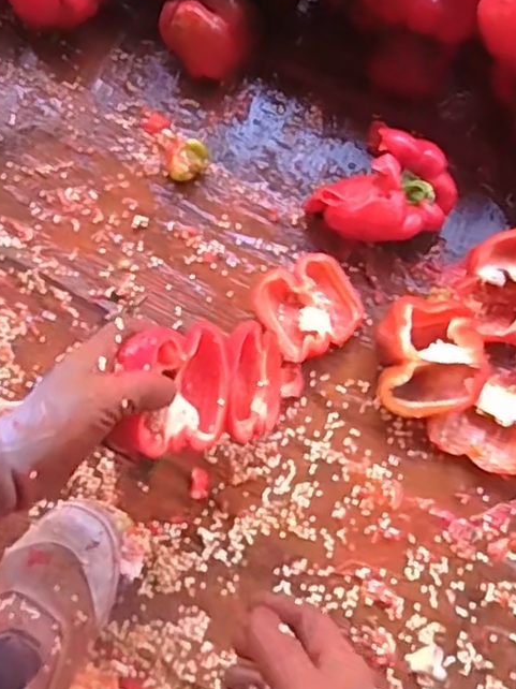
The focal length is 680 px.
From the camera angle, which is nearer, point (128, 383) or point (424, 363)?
point (128, 383)

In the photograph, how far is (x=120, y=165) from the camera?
632 millimetres

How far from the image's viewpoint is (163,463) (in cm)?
56.6

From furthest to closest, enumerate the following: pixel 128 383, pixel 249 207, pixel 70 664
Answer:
pixel 249 207
pixel 70 664
pixel 128 383

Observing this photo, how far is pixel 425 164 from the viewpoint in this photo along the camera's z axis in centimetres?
56.1

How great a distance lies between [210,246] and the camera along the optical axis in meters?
0.610

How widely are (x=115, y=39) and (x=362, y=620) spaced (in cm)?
57.9

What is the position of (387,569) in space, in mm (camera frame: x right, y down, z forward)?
(103, 177, 547)

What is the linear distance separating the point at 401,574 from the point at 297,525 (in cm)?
9.0

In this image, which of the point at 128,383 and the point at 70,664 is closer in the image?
the point at 128,383

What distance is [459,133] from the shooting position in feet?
2.292

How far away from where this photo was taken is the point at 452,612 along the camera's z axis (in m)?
0.540

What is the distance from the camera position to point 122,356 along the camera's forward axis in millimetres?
452

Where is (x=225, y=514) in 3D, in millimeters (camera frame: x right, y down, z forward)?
(-25, 136, 561)

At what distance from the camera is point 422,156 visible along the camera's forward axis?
0.558m

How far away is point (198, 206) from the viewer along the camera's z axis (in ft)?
2.029

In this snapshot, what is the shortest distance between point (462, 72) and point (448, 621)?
19.56 inches

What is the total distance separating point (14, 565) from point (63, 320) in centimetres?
19.9

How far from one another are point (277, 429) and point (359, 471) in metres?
0.076

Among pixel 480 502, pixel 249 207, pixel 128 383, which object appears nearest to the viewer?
pixel 128 383

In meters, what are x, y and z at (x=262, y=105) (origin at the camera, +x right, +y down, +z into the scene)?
(0.004, -0.229, 0.639)

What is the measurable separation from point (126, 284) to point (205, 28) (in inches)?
9.34
